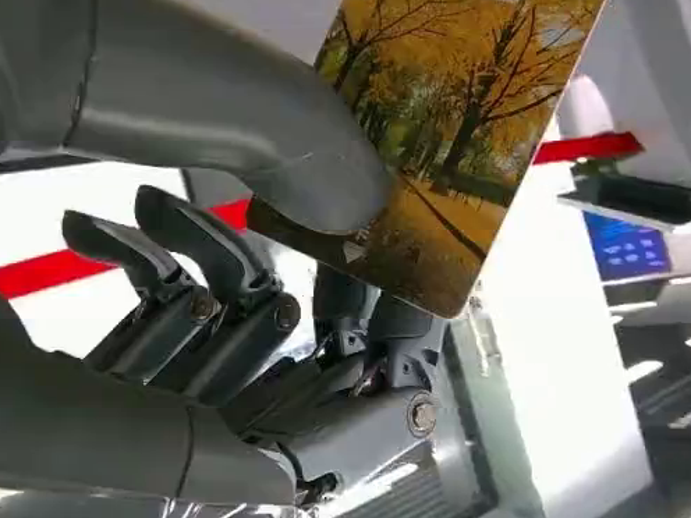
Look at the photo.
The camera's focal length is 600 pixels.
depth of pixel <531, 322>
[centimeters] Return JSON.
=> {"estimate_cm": 332}
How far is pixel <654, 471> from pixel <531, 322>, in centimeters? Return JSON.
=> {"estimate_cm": 139}
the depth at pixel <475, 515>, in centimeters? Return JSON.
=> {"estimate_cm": 345}
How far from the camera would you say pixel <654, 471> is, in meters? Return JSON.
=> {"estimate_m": 3.66}
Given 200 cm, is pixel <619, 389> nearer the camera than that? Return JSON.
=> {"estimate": false}
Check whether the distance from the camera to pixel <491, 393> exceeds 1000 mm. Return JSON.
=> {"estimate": true}
